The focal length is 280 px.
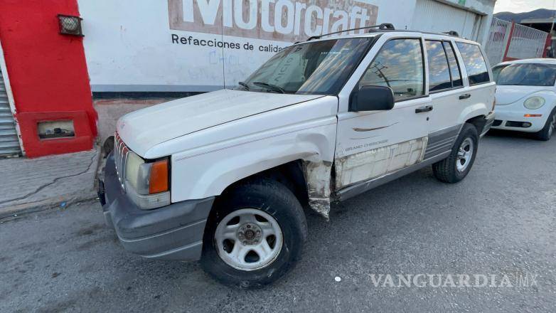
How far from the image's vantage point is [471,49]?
12.6 feet

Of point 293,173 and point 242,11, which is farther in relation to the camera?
point 242,11

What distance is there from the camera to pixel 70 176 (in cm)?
396

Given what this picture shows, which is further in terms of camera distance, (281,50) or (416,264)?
(281,50)

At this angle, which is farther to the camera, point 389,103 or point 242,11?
point 242,11

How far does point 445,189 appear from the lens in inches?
153

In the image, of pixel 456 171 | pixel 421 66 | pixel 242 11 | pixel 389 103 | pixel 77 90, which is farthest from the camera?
pixel 242 11

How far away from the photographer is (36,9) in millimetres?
4215

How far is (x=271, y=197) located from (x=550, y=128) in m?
7.56

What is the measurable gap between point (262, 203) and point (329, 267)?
0.89 metres

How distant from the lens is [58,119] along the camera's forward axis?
466 cm

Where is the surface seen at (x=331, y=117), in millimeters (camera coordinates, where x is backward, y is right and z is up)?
(-2199, 415, 305)

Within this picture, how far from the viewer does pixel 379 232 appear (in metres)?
2.88

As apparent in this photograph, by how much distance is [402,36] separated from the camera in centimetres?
281

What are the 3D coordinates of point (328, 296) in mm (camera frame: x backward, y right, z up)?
(-2088, 373, -1026)

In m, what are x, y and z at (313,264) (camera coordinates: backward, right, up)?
(-2.41, 0.30, -0.92)

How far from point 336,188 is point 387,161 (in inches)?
27.1

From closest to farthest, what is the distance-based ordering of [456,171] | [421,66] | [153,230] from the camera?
[153,230]
[421,66]
[456,171]

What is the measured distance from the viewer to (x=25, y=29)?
4211 mm

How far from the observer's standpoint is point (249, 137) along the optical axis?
1.86 m

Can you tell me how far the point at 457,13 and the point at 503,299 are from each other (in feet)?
41.2

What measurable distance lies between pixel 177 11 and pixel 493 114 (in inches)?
219

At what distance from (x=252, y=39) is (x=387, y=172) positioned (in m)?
4.49
